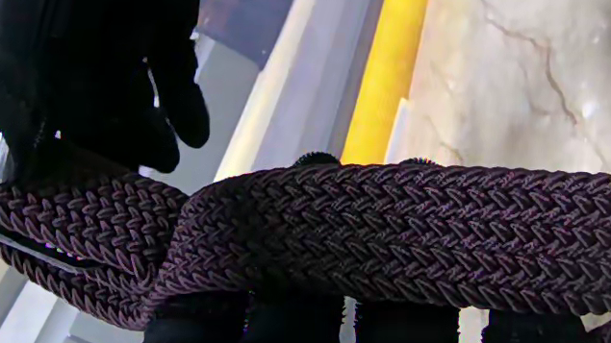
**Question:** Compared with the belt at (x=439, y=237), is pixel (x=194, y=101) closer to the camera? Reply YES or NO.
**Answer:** NO

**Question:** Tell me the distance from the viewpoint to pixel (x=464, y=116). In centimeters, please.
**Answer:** about 47.4 cm

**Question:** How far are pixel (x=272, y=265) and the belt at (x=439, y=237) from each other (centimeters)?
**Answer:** about 3.1 cm

